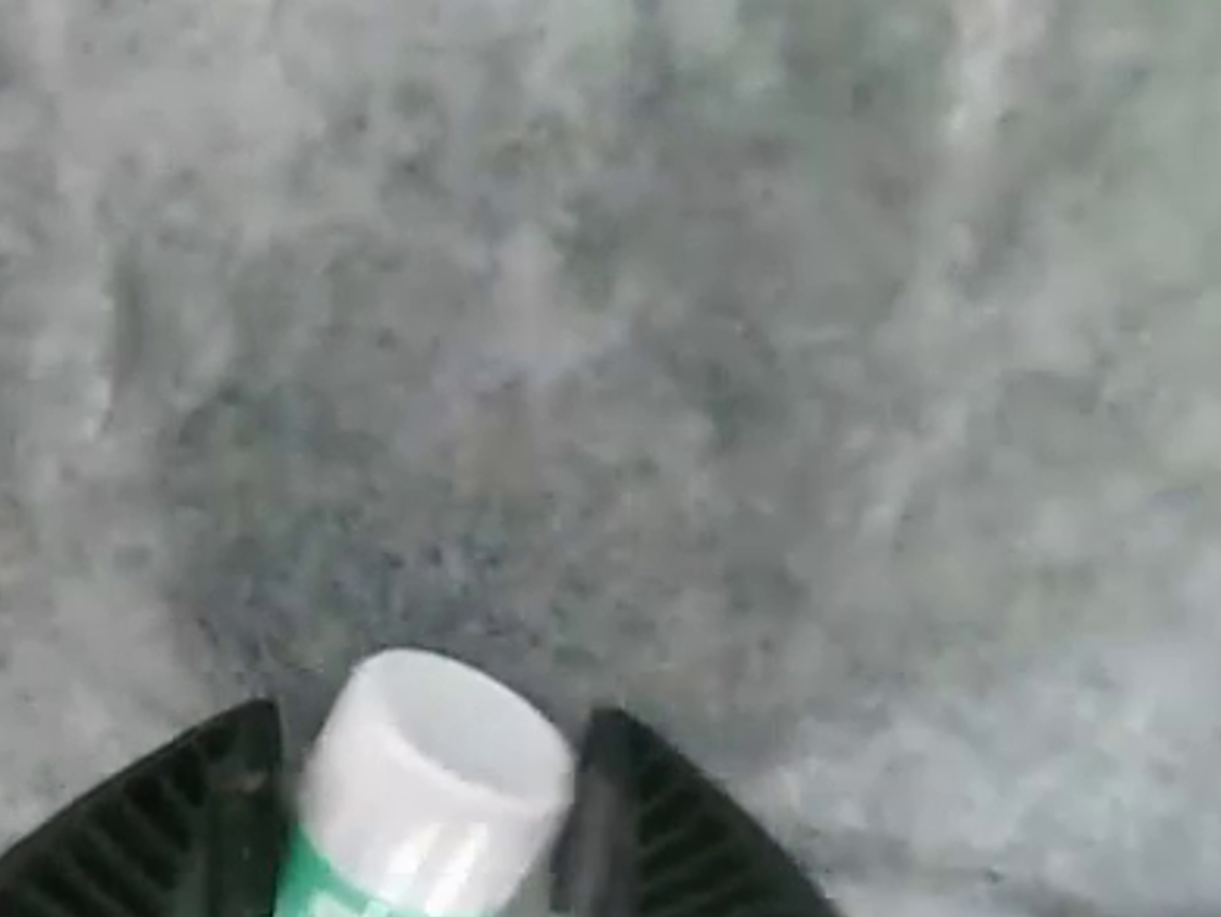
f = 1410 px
- How wide is the white cap at (406, 852) where the fingers would close on it (centimetres)?
- ~2.2 cm.
- What is the depth value of the white cap at (406, 852) (centimetres)?
- ~11.9 cm.
